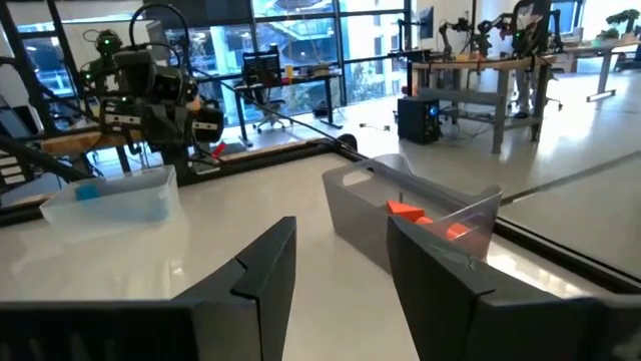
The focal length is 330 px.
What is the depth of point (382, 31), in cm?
445.1
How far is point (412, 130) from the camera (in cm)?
361.7
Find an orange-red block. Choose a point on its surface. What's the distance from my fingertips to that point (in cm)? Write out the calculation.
Where the fingertips would meet: pixel (349, 234), depth ≈ 10.9 cm
Orange-red block: pixel (397, 207), depth ≈ 44.2 cm
Forward = object depth - fingertip depth = 44.2 - 10.9 = 33.3 cm
Right of the fingertips ≈ 9.7 cm
Down from the fingertips ≈ 2.0 cm
Straight-line distance = √(forward² + right² + down²) = √(33.3² + 9.7² + 2.0²) = 34.7 cm
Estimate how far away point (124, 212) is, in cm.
52.5
